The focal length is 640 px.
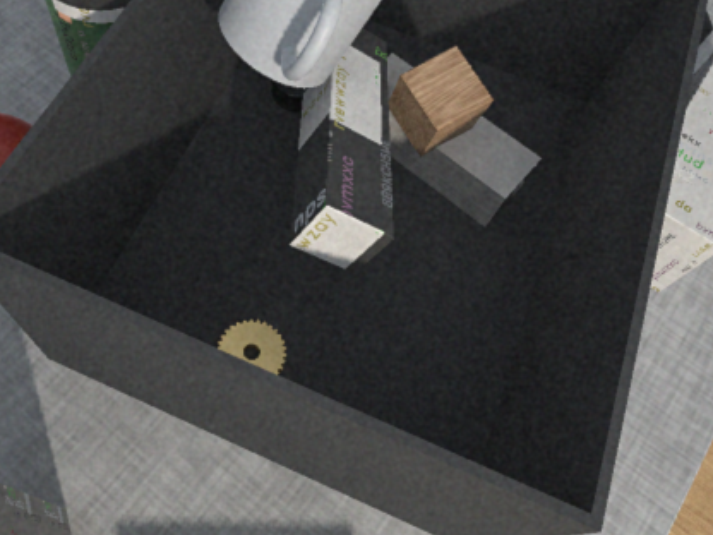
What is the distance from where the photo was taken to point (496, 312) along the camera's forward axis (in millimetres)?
485

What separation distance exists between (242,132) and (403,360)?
0.225 metres

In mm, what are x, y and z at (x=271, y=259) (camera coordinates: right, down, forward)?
(-64, -6, 473)

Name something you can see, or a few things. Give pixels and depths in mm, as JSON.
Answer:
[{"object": "cube", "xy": [437, 100], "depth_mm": 451}]

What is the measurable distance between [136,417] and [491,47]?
0.425 metres

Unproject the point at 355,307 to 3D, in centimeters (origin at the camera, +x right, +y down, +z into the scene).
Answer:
(-0.1, 2.9, 46.8)

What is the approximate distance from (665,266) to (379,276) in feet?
0.687

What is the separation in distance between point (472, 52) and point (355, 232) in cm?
30.2

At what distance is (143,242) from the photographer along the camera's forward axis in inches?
18.19

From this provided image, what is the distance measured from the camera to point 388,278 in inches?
19.01

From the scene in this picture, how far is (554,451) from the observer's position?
0.325m

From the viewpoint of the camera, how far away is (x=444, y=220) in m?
0.514

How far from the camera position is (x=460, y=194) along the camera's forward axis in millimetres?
509

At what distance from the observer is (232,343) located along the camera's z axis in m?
0.431

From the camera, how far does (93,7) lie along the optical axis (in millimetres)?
359
